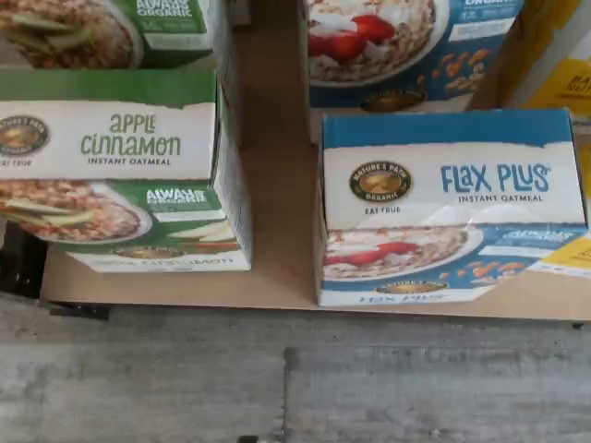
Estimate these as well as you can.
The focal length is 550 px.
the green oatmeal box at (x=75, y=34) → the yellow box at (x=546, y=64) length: 12.5 inches
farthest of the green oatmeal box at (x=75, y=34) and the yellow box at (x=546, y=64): The yellow box
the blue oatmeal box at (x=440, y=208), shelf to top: 8.1 inches
